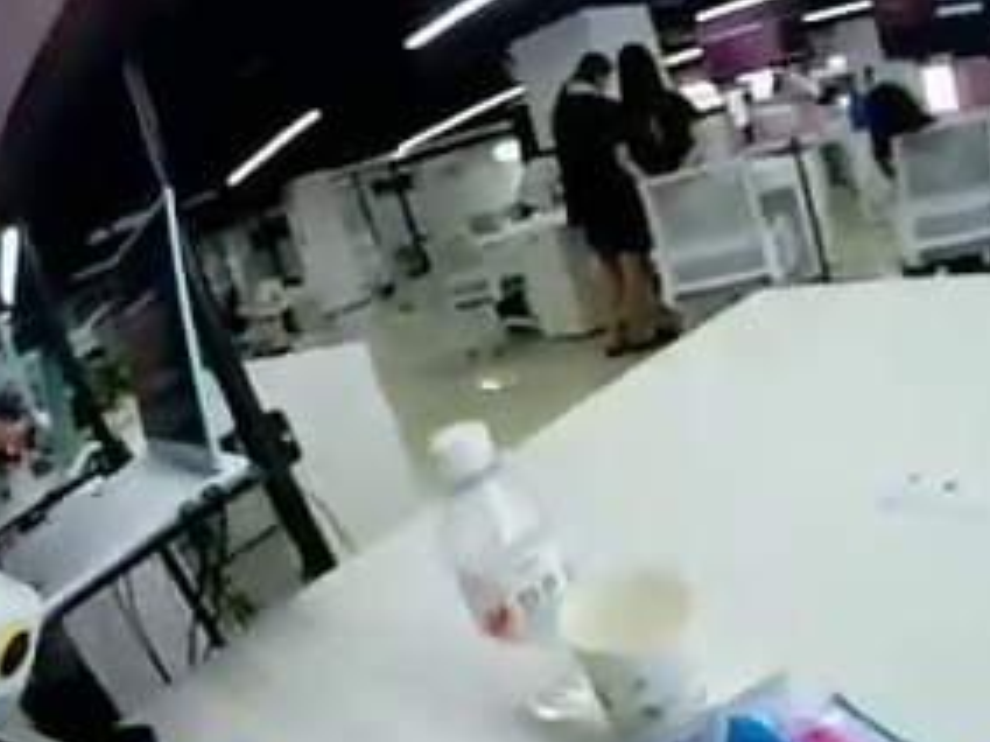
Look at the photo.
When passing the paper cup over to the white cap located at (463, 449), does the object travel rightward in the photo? no
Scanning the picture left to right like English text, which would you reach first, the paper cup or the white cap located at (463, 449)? the white cap
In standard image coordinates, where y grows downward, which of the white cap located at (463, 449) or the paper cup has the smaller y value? the white cap
